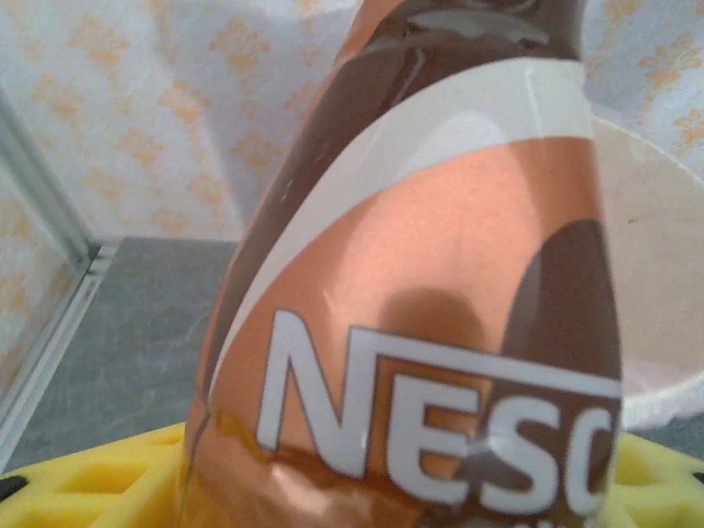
Query: Need the farther of the brown-and-orange labelled plastic bottle at (429, 330) and the spot at pixel (210, 204) from the camera.
Result: The spot at pixel (210, 204).
Query: Determine whether the spot at pixel (36, 287) is located at a distance greater than 1000 millimetres from the camera. (Y/N)
Result: N.
Query: Which of the spot at pixel (419, 292) and the spot at pixel (67, 443) is at the greater distance from the camera?
Result: The spot at pixel (67, 443).
Query: How far does the spot at pixel (46, 54) lie from the point of view of this shot (millimetres)?
Result: Roughly 445 millimetres.
